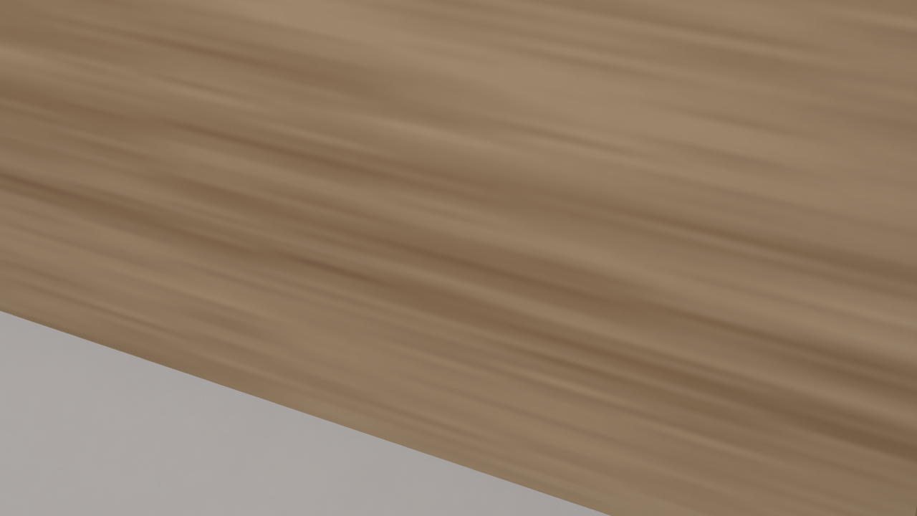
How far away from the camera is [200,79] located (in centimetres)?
33.2

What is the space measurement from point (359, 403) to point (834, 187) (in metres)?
0.141

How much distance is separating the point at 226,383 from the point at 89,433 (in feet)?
0.126

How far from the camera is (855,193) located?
265 mm

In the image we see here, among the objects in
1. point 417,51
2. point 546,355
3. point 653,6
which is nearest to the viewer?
point 653,6

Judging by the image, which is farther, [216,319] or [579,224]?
[216,319]

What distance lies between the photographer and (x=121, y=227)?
14.51 inches

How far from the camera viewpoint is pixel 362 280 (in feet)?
1.103

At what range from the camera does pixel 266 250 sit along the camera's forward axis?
1.138 feet

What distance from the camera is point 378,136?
0.314 metres

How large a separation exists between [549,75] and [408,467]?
0.113 meters

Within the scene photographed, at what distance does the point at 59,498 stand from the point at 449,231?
0.380 feet

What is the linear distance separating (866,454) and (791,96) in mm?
79

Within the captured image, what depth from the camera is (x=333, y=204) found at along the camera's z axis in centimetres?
32.9

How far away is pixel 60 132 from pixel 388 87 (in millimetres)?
105

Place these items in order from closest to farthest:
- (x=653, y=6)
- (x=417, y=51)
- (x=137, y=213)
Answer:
(x=653, y=6), (x=417, y=51), (x=137, y=213)

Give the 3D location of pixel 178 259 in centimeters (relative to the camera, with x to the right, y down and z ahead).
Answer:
(-7.3, 0.0, 36.4)

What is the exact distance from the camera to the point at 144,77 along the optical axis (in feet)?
1.115

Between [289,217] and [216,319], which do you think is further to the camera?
[216,319]

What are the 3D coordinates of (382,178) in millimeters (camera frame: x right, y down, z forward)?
(-17, -18, 319)

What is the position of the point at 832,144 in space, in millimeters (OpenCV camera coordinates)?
(70, -21, 263)

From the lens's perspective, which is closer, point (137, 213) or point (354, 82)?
point (354, 82)

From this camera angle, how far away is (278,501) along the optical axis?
1.105ft
